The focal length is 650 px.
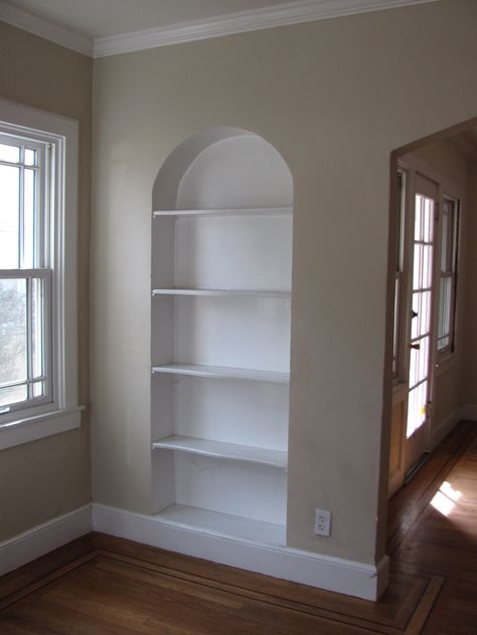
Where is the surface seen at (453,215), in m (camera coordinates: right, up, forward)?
(2.03, 0.96, 6.08)

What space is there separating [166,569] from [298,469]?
0.87 m

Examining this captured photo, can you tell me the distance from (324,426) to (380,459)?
302mm

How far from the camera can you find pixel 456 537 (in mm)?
3779

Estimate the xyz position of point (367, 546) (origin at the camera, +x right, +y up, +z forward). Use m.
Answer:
(0.61, -1.08, 3.04)

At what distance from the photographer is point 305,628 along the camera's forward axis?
9.20 feet

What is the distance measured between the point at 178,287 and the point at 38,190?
920mm

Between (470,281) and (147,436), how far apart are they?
14.2 ft

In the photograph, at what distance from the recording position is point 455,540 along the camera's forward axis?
12.3ft

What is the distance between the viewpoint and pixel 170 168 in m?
3.52

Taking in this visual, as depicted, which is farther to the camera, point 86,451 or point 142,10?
point 86,451

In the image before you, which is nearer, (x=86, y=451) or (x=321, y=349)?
(x=321, y=349)

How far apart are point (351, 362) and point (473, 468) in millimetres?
2587

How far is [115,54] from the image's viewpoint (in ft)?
11.6

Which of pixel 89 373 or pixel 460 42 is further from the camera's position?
pixel 89 373

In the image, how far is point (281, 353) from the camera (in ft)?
11.3

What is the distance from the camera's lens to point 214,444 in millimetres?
3572

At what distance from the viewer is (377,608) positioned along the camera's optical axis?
2953 millimetres

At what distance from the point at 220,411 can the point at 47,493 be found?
1028 mm

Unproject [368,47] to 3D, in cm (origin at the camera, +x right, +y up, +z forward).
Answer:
(58, 121, 288)

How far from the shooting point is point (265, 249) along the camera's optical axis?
3.45 meters
